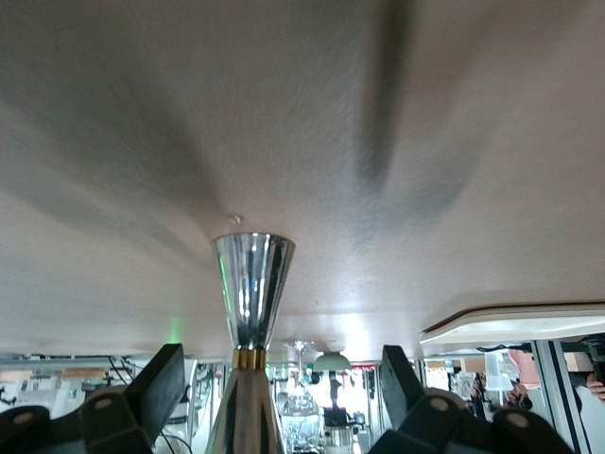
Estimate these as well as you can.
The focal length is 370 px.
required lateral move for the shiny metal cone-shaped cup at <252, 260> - left
